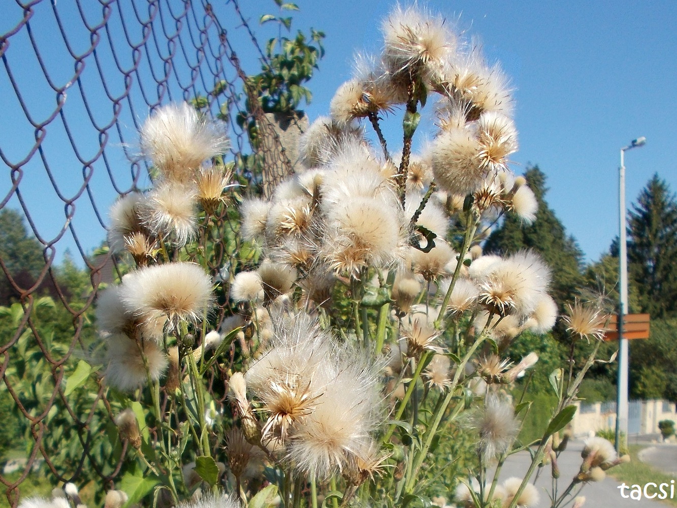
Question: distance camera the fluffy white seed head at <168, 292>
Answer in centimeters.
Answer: 26.1cm

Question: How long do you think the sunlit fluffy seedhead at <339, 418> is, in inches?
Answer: 1.5in

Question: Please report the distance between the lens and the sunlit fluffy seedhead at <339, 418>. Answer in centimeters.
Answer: 24.3cm

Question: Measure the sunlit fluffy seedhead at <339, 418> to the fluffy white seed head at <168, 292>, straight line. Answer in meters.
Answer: 0.066m

